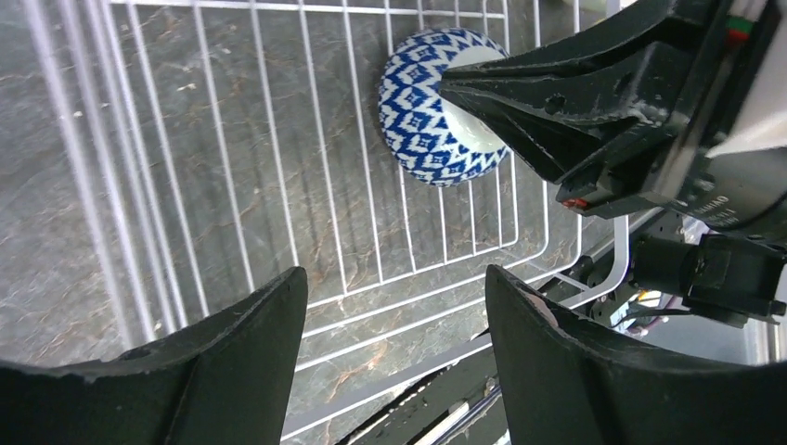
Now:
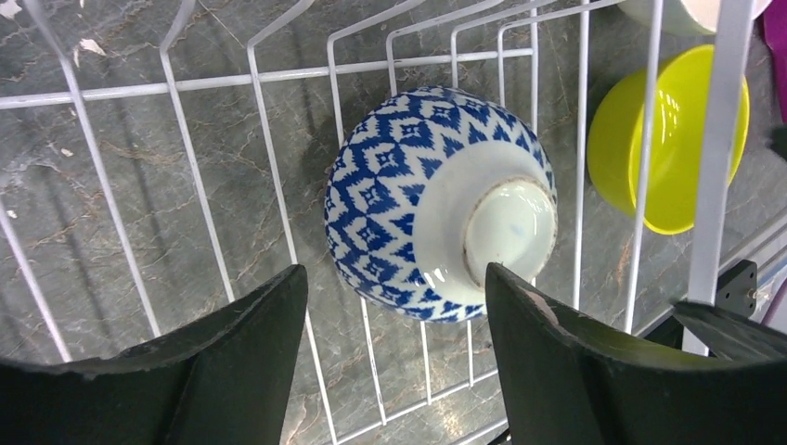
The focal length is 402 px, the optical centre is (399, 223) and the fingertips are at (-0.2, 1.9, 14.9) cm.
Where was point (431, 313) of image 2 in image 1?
[464, 165]
